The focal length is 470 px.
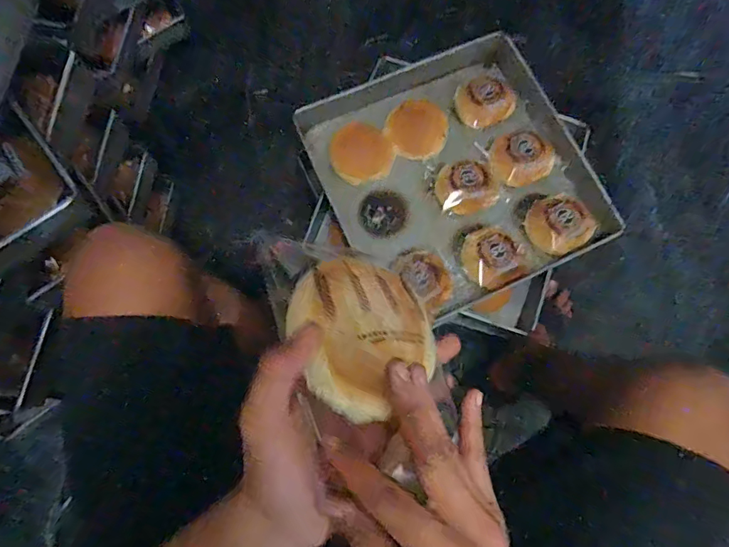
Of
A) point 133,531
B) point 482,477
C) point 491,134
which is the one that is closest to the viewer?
point 482,477

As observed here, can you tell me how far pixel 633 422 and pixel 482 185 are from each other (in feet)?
1.419

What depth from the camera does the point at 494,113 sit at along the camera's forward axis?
31.46 inches

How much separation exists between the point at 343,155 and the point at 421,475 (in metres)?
0.614

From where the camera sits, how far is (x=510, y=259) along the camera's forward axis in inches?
28.99

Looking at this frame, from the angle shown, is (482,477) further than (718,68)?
No

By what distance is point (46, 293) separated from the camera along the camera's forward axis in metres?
0.497

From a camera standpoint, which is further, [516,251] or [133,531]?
[516,251]

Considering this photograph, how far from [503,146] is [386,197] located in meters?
0.218

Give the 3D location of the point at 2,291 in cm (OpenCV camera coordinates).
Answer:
(-34.0, 1.6, 43.4)

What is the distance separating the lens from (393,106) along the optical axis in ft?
2.641

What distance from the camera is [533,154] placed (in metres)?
0.782

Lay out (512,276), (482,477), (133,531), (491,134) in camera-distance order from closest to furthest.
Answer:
(482,477)
(133,531)
(512,276)
(491,134)

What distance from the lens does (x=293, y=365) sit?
0.255 metres

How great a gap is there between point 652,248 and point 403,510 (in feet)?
2.518

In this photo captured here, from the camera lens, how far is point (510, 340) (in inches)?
35.10

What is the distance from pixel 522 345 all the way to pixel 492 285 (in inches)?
8.18

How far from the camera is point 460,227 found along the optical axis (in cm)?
77.8

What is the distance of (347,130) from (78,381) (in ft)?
1.772

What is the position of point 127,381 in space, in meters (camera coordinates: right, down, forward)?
(-0.309, 0.141, 0.608)

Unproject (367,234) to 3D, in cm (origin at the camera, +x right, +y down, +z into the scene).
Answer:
(0.5, -6.5, 76.9)

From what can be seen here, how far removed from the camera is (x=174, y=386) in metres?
0.638

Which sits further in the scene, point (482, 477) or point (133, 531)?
point (133, 531)
